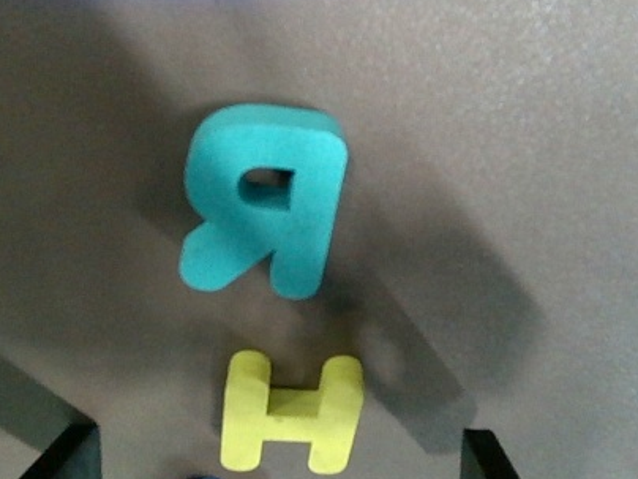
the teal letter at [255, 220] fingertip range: 9 centimeters
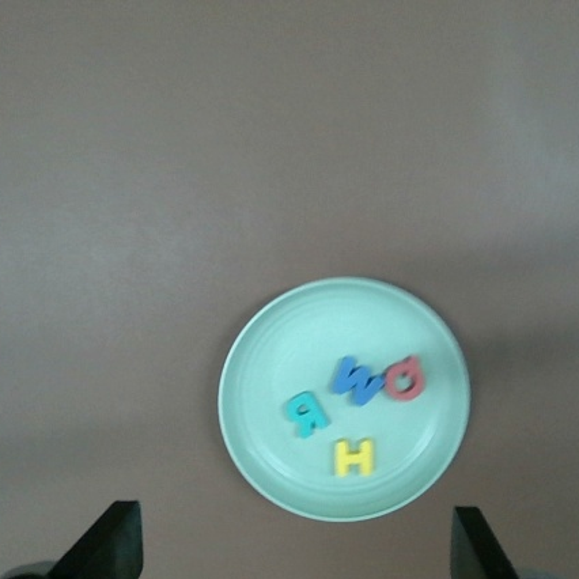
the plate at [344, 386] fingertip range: 27 centimeters
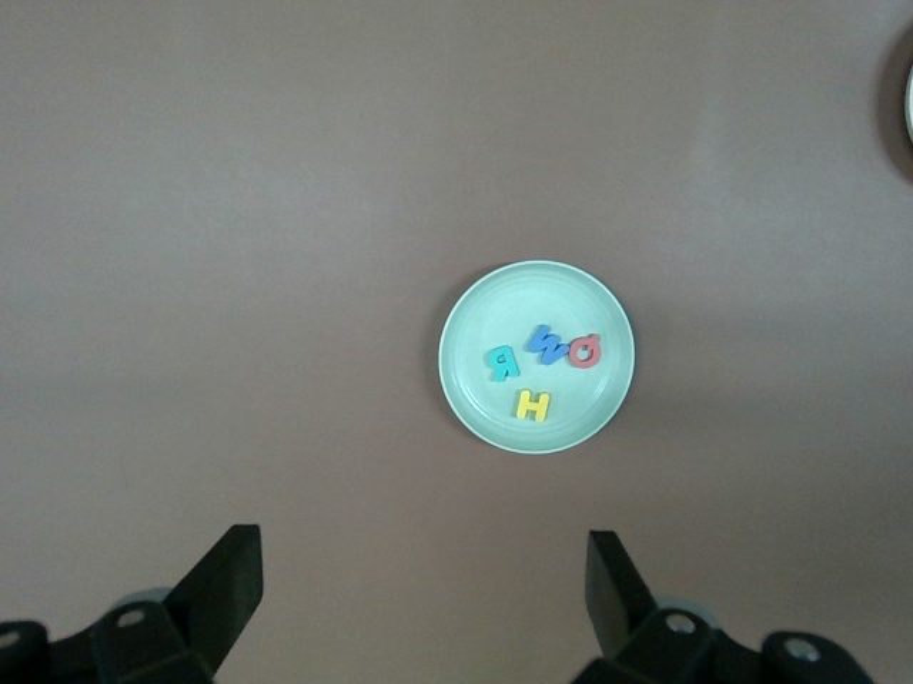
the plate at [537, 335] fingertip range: 43 centimeters
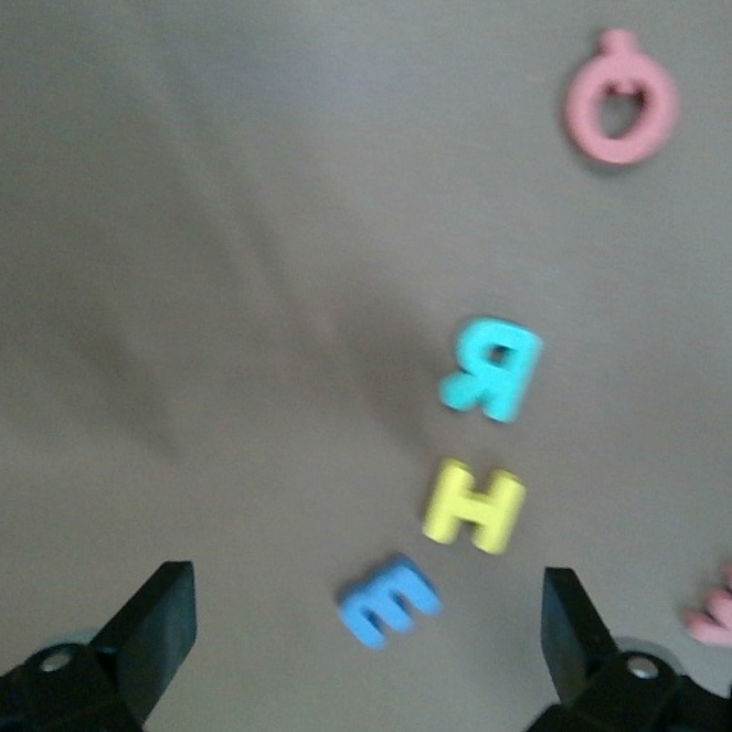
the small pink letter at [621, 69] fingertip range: 18 centimeters
